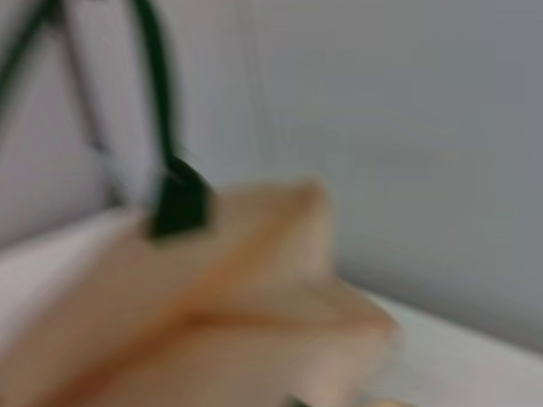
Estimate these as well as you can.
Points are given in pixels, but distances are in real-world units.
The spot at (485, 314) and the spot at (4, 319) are 51.1 cm apart.
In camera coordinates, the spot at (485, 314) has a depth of 45.4 cm.
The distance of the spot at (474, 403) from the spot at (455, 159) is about 18.3 cm.
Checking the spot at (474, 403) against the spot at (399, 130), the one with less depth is the spot at (474, 403).
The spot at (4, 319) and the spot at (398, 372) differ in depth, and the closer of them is the spot at (398, 372).
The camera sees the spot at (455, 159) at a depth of 43.0 cm.
